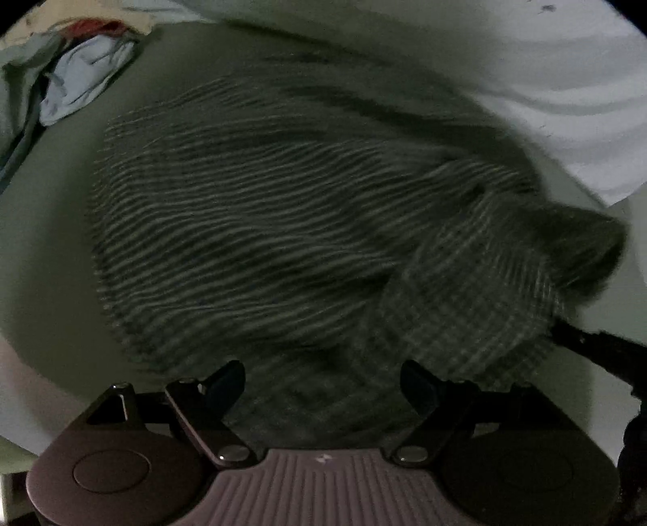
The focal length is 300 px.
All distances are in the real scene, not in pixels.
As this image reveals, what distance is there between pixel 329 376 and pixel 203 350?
0.319ft

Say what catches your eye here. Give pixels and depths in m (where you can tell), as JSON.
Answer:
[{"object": "grey-green bench", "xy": [48, 251]}, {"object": "checked garment", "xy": [283, 227], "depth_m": 0.261}]

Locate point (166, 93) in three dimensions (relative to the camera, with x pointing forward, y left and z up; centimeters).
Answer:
(29.3, 20.4, 25.6)

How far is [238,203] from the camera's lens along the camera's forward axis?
0.26 metres

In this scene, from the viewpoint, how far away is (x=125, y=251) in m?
0.22

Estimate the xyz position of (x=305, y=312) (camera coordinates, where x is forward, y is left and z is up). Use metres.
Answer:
(0.240, 0.015, -0.016)

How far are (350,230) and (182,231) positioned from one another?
0.487 feet

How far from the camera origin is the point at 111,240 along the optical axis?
220mm

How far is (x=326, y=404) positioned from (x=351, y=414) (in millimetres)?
20

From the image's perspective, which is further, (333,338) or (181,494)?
(333,338)

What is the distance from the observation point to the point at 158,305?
0.707 feet

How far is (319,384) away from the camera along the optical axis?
0.22 meters

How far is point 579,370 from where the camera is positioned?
271 mm

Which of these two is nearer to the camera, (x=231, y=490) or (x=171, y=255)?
(x=231, y=490)

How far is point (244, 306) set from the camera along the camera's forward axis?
0.23 m

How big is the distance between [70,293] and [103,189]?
0.355 ft

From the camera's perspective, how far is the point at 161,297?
0.720 feet

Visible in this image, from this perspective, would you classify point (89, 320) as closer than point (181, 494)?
No
